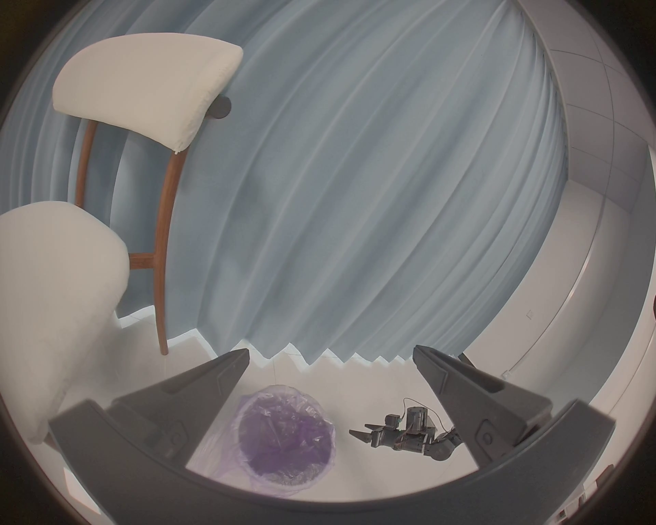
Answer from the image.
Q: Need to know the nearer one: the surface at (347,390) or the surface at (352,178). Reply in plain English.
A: The surface at (352,178) is the nearer one.
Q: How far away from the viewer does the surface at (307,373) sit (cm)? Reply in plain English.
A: 70.7 centimeters from the camera.
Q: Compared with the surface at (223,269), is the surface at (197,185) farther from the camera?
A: No.
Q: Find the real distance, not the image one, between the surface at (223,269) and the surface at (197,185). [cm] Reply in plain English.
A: Just about 22.8 centimeters.
